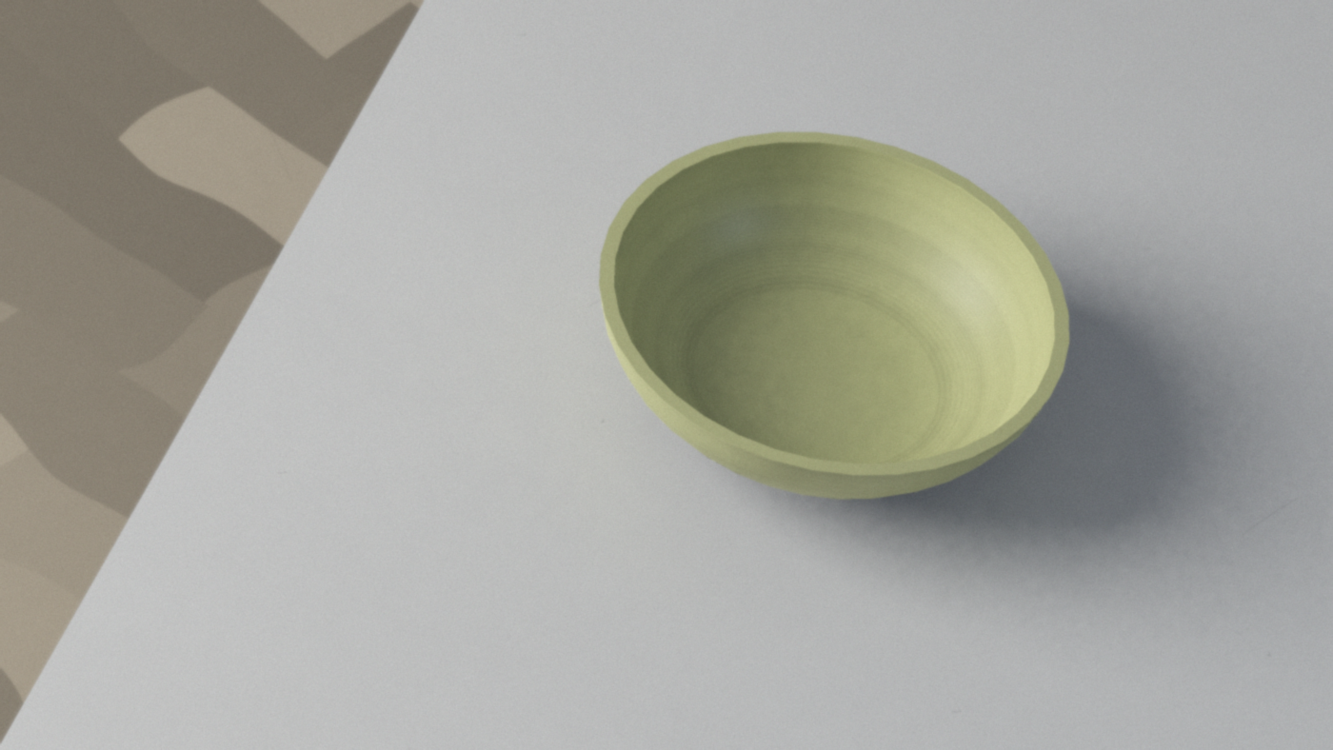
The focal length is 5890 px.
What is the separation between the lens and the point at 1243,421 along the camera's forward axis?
120.2 centimetres

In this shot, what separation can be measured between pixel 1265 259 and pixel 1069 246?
4.2cm

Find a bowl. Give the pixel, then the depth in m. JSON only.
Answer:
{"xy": [831, 313], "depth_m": 1.201}

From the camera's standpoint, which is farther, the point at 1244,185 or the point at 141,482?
the point at 141,482

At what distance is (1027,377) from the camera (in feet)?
3.860

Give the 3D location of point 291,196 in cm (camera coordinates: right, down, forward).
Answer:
(-12.3, -5.8, 192.8)

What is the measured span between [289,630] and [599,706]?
0.061 m

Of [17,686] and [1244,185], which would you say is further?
[17,686]

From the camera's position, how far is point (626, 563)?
1151 mm

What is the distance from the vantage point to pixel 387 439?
1.164 meters

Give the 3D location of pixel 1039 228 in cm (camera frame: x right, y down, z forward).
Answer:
(7.8, -3.1, 123.3)

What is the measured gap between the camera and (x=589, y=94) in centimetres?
124.1

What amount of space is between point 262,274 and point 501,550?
763mm

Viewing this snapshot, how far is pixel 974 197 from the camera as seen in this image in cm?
119.7

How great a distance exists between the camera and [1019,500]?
1178 millimetres

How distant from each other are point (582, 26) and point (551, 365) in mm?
101

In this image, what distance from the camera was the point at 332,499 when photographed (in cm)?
115.1

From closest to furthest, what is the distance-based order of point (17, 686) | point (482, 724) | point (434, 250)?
point (482, 724)
point (434, 250)
point (17, 686)
